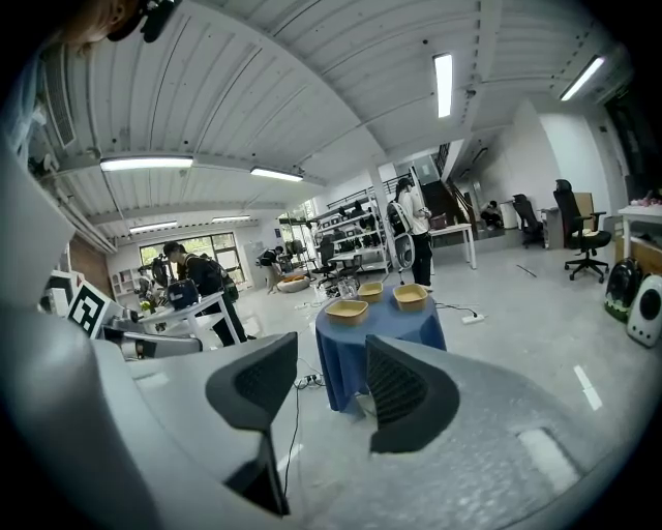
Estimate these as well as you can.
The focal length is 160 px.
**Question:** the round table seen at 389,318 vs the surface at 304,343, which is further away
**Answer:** surface at 304,343

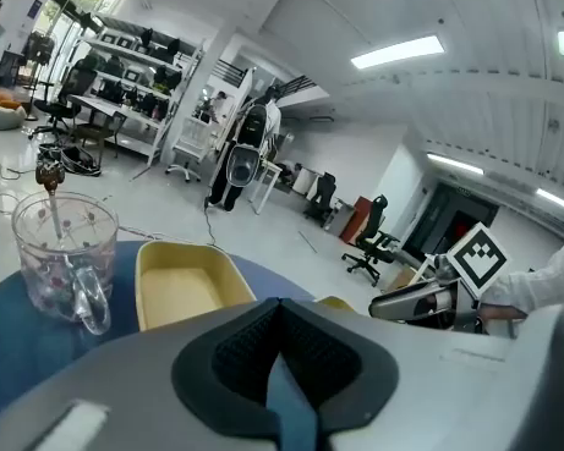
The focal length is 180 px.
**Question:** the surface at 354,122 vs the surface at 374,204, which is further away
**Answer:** surface at 354,122

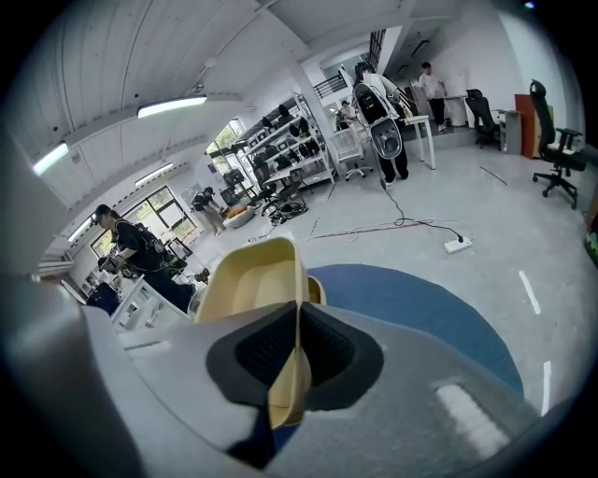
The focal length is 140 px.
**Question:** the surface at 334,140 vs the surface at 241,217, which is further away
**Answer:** surface at 241,217

